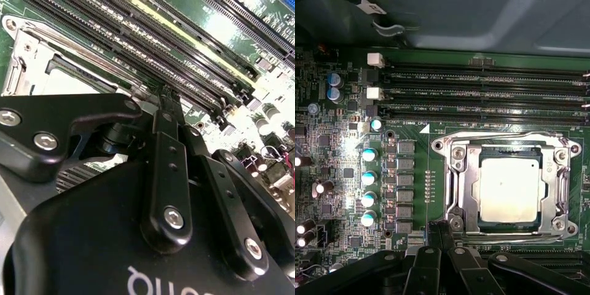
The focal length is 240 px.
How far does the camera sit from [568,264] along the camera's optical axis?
0.563 feet

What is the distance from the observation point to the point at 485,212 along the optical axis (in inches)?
6.40

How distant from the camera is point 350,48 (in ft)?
0.521

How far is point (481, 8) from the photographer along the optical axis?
0.125m

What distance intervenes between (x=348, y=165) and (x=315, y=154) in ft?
0.075

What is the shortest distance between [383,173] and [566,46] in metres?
0.145

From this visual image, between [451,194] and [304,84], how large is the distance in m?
0.122

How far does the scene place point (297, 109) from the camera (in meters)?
0.155

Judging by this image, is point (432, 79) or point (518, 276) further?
point (432, 79)

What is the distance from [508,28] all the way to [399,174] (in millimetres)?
108

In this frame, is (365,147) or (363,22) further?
(365,147)

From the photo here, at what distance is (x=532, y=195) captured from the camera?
165 mm

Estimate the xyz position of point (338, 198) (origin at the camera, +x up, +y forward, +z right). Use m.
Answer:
(-0.034, 0.158, -0.070)

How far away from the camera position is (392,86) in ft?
0.516

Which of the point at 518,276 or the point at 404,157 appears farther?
the point at 404,157

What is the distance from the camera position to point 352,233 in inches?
6.30

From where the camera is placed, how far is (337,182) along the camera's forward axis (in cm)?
15.8

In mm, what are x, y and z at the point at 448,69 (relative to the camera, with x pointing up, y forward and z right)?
(52, 165, 4)

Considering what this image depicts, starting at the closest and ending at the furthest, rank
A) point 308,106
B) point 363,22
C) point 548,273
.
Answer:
1. point 548,273
2. point 363,22
3. point 308,106

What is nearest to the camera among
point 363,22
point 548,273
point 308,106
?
point 548,273

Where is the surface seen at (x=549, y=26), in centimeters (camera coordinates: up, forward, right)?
(6.6, 13.7, 5.8)

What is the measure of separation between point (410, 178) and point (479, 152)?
0.048m

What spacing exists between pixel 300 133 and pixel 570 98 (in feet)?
0.605
